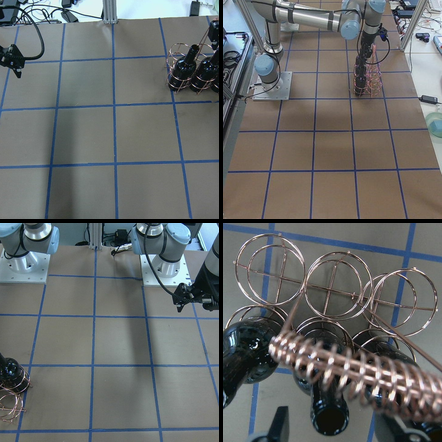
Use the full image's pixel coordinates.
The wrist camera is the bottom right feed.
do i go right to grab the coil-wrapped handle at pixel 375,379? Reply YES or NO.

YES

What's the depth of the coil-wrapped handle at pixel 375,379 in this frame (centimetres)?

8.6

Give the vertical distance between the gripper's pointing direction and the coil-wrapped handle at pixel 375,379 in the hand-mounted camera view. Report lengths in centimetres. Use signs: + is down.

-4.9

